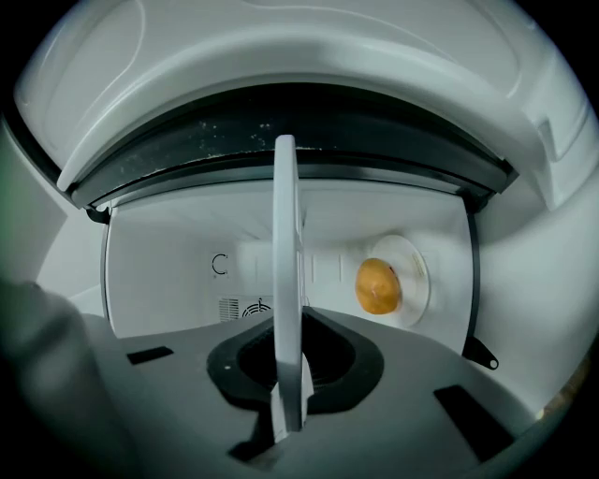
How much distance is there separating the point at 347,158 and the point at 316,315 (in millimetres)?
116

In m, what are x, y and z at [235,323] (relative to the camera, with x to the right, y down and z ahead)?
(-0.038, 0.051, 0.073)

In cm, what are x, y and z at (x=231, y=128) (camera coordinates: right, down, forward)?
(-5.7, -9.3, 9.5)

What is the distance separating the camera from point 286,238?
6.7 cm

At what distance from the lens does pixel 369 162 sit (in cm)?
9.7

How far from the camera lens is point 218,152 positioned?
0.095 metres

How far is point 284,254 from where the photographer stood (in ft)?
0.217

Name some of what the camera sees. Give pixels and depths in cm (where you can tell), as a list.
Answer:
- shelf [285,270]: 6.5 cm
- white plate [415,282]

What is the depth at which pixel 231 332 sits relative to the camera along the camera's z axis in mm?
63

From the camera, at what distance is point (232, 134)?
95 millimetres

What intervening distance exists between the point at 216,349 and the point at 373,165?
15.2cm

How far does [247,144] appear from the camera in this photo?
9.5cm

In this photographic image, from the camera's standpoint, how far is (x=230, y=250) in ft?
0.946

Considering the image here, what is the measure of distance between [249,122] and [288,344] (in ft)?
0.518
